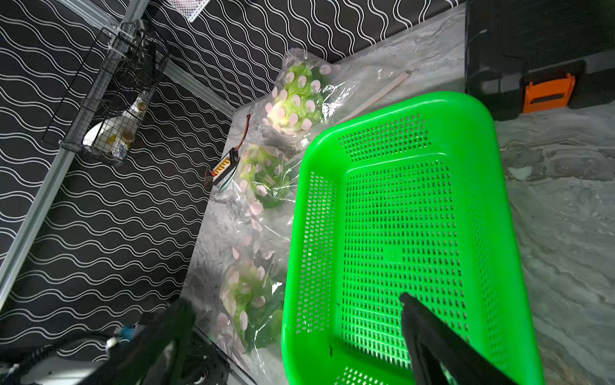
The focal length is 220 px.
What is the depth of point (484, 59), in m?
0.276
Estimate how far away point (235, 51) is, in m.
0.657
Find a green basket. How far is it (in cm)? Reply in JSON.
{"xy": [404, 223], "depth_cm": 34.5}
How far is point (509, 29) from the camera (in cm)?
27.0
